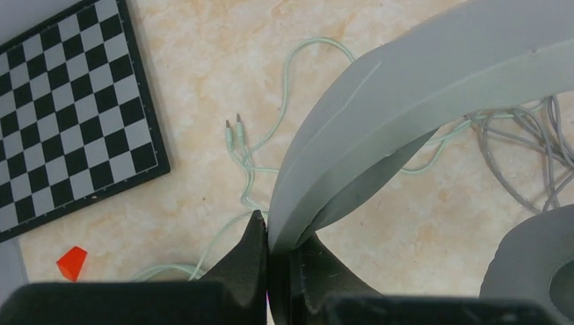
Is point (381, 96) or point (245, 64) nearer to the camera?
point (381, 96)

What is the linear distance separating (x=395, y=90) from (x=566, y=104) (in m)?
0.451

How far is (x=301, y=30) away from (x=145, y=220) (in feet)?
1.112

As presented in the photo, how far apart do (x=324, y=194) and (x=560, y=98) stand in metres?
0.455

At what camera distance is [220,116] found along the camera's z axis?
525 millimetres

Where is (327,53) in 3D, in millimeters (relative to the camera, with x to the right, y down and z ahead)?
(53, -143, 501)

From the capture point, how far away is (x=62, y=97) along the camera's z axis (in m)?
0.573

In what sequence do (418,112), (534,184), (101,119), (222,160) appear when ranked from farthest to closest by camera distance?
(101,119) → (222,160) → (534,184) → (418,112)

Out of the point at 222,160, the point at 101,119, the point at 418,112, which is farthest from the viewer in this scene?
the point at 101,119

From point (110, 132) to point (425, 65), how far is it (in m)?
0.542

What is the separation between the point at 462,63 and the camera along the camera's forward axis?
73mm

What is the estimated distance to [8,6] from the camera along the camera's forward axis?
57.9 cm

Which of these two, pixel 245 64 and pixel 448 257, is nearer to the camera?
pixel 448 257

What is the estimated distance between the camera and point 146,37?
0.576m

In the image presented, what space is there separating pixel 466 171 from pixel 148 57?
466 mm

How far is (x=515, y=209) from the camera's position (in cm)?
41.8

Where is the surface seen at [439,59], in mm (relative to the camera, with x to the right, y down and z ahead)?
(31, -21, 78)

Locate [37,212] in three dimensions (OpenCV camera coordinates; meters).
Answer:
(-0.371, 0.074, 0.554)

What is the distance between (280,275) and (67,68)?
0.606 m

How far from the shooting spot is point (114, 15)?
0.572 m

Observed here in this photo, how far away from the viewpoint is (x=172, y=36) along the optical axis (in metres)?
0.565

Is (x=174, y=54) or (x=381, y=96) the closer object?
(x=381, y=96)

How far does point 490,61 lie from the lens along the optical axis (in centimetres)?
7.0
